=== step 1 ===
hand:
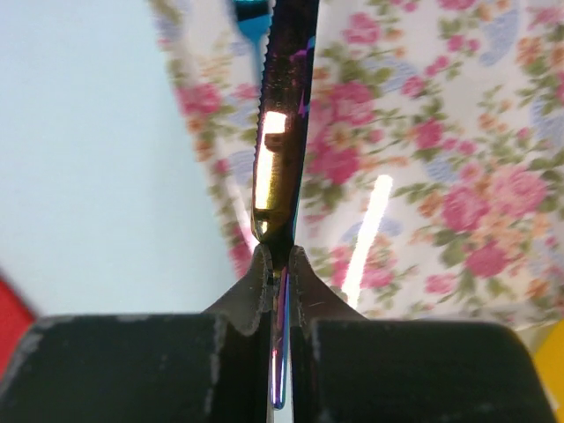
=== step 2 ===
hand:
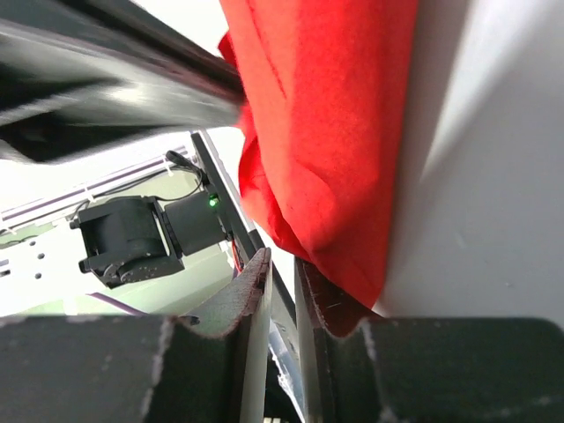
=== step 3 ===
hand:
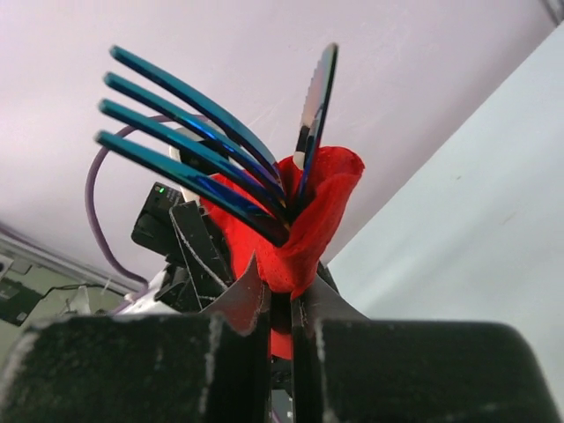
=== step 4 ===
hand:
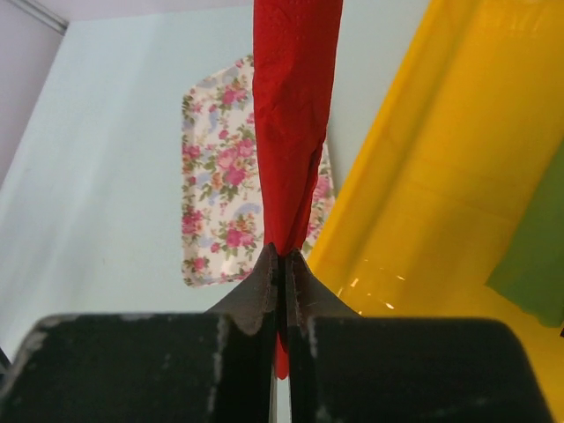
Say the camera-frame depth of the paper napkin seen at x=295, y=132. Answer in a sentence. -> The camera is 11.4 centimeters from the paper napkin seen at x=295, y=132.
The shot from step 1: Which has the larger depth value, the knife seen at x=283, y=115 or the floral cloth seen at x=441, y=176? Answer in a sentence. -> The floral cloth is the more distant one.
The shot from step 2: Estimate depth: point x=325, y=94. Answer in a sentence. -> It's about 7.0 centimeters away.
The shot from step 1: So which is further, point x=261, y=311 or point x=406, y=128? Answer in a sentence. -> Point x=406, y=128 is the farther one.
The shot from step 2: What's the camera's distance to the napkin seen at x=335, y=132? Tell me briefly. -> About 7.5 centimeters.
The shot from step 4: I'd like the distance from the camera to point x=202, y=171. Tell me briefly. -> Estimated at 47.3 centimeters.
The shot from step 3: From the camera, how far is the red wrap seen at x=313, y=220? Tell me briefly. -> Estimated at 9.2 centimeters.
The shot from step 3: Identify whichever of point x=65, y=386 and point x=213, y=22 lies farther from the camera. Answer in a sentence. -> Point x=213, y=22 lies farther out.
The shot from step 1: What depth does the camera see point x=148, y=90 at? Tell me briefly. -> Roughly 22.5 centimeters.
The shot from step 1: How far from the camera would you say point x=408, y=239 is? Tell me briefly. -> Around 23.0 centimeters.
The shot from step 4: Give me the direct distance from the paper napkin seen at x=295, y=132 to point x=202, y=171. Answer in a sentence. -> My estimate is 37.9 centimeters.
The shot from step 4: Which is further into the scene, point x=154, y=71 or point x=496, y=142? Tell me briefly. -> point x=154, y=71
